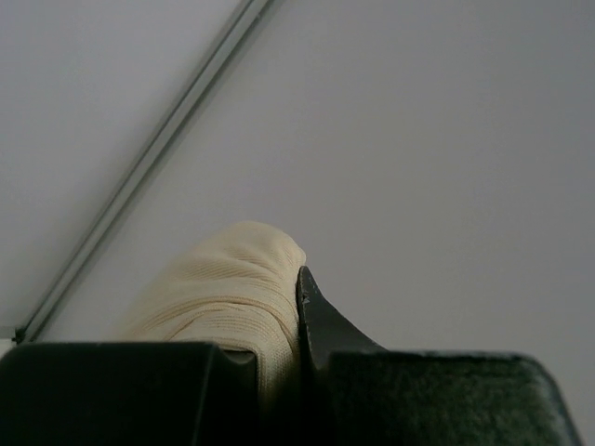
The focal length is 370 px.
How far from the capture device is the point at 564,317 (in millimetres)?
242

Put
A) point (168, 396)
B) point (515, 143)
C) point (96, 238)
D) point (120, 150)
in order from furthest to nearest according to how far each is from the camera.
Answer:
point (96, 238), point (120, 150), point (515, 143), point (168, 396)

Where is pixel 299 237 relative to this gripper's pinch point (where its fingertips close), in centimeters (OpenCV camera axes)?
(0.6, -0.9, 23.1)

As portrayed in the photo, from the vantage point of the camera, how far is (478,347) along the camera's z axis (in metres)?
0.267

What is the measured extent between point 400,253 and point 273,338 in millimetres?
255

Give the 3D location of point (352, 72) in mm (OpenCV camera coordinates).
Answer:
(59, -163, 384)

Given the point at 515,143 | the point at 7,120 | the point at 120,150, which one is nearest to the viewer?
the point at 515,143

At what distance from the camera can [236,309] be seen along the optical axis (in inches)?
3.58

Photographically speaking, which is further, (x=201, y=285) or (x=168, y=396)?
(x=201, y=285)

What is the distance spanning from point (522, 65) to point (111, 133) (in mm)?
486

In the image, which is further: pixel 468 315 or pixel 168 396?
pixel 468 315

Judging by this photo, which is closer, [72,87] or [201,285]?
[201,285]

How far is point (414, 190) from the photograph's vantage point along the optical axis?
0.321 metres

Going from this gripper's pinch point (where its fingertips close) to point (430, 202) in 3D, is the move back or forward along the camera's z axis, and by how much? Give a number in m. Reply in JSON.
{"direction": "forward", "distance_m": 0.162}

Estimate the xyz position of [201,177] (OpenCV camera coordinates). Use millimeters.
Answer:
(-129, -65, 489)

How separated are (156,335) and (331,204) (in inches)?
11.50

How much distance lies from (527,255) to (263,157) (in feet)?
0.944

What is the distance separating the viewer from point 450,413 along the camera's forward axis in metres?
0.031

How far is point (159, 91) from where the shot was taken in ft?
1.629

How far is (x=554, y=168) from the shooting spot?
264 millimetres

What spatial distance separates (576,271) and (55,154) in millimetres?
575

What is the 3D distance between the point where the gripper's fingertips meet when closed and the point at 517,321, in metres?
0.199

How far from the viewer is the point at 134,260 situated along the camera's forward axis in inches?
21.11

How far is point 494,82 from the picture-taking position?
0.300 m

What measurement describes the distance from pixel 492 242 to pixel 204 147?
0.374 meters

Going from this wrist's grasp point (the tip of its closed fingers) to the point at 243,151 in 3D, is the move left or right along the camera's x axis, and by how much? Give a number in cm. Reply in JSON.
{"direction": "left", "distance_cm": 6.4}

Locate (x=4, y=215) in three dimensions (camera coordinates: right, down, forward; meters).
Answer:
(-0.402, -0.015, 0.493)
